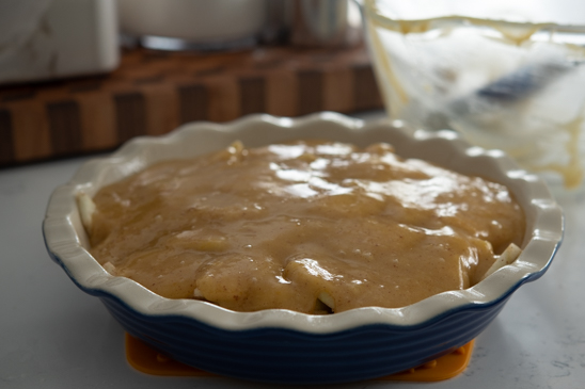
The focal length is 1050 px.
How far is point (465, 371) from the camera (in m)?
0.583
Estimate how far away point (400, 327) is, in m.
0.508
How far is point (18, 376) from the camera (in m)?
0.570
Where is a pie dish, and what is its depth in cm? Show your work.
Location: (299, 330)
Opposite edges: (60, 262), (547, 266)
Apparent size = √((547 − 60)² + (266 − 262)²) = 487 px
Real size ≈ 25.0 cm
Depth = focal length × real size ÷ apparent size = 1050 × 25.0 ÷ 487 = 53.9 cm
